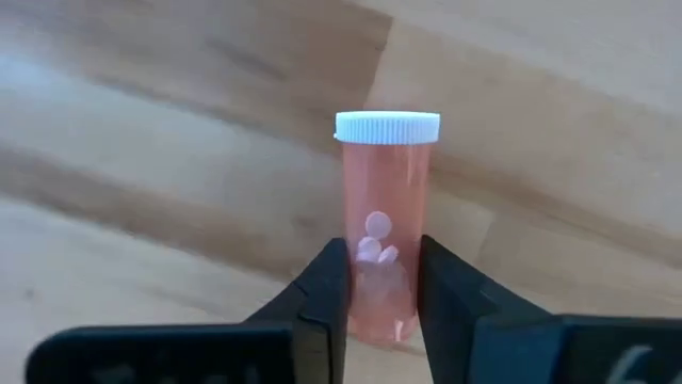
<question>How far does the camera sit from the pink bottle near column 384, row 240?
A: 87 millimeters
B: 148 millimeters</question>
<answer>A: 87 millimeters</answer>
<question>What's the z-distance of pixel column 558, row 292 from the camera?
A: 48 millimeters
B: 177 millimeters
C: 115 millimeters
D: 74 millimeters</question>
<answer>C: 115 millimeters</answer>
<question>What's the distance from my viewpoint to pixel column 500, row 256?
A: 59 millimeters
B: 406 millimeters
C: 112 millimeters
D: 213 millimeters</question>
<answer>C: 112 millimeters</answer>
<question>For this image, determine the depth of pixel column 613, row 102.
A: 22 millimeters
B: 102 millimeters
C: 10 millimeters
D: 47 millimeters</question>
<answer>B: 102 millimeters</answer>
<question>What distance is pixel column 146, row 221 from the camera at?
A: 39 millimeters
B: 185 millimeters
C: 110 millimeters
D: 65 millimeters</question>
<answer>C: 110 millimeters</answer>
